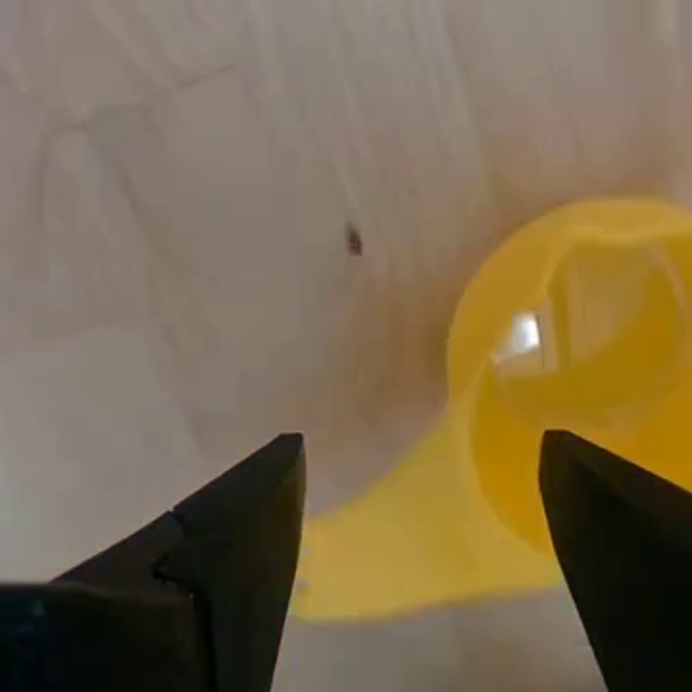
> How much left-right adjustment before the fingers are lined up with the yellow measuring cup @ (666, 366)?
It comes to 2.5 in right.
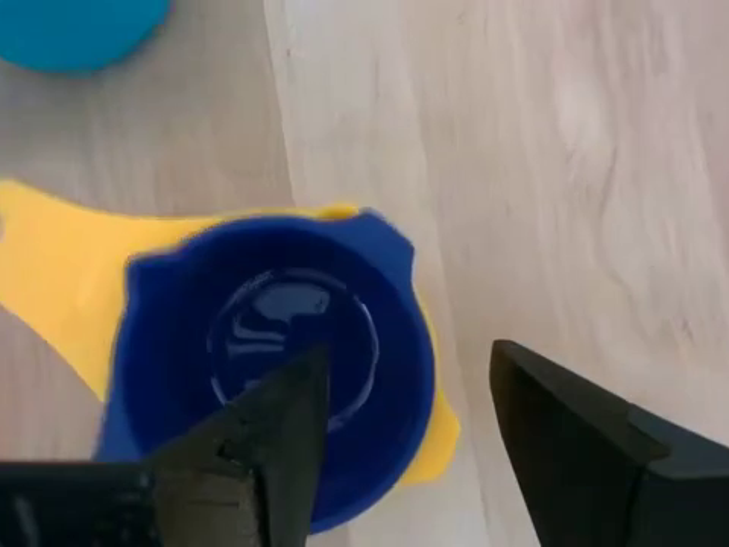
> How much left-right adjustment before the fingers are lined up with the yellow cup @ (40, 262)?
It comes to 4.7 in left.
